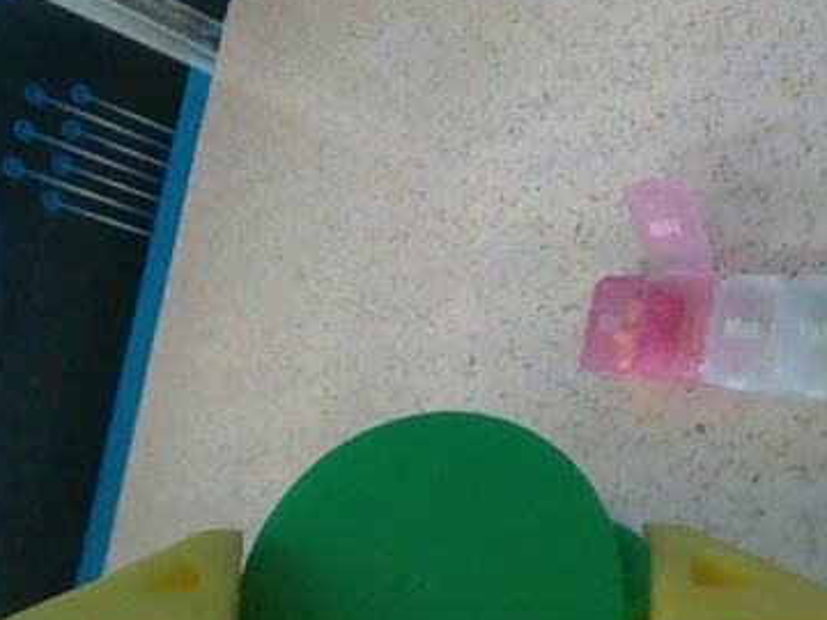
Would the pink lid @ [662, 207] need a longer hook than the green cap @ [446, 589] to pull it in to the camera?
yes

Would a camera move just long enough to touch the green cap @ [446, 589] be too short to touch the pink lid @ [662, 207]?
yes

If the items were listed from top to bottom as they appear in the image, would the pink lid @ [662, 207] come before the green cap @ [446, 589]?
yes

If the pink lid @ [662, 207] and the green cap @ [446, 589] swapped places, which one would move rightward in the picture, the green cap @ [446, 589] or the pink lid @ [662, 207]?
the green cap

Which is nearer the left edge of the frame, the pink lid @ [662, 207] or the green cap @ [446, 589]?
the green cap

